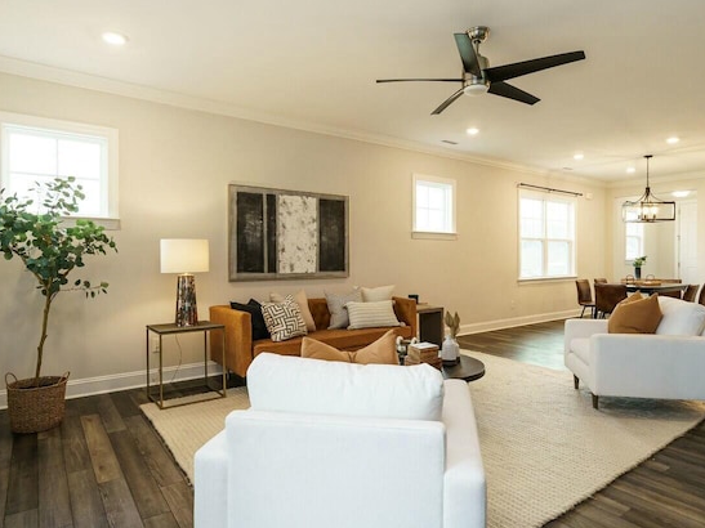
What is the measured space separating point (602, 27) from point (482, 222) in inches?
161

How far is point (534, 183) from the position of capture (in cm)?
766

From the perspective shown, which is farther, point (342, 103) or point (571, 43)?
point (342, 103)

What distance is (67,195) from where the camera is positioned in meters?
3.39

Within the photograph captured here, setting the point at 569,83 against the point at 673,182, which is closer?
the point at 569,83

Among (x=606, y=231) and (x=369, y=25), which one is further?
(x=606, y=231)

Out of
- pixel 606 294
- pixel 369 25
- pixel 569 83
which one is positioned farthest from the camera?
pixel 606 294

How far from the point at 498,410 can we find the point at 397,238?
9.80ft

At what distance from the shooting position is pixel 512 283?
7343 millimetres

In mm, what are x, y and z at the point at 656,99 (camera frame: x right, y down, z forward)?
(3004, -1620, 4297)

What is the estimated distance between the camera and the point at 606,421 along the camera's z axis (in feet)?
10.2

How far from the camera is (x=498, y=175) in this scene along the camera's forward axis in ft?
23.4

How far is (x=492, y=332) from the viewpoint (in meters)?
6.71

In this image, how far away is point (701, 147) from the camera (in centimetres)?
611

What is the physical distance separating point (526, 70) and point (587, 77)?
1.39 meters

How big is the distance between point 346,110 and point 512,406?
10.8ft

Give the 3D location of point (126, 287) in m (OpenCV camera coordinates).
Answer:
(-2.02, 0.21, 4.08)

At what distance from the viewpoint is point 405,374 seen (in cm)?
144

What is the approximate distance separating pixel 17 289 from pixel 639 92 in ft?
18.6

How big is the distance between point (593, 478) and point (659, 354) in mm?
1322

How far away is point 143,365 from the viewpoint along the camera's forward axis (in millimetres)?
4208

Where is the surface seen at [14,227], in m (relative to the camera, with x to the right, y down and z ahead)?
(-2.24, -0.24, 3.05)

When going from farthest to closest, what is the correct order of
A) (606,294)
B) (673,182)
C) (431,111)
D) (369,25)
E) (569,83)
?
1. (673,182)
2. (606,294)
3. (431,111)
4. (569,83)
5. (369,25)
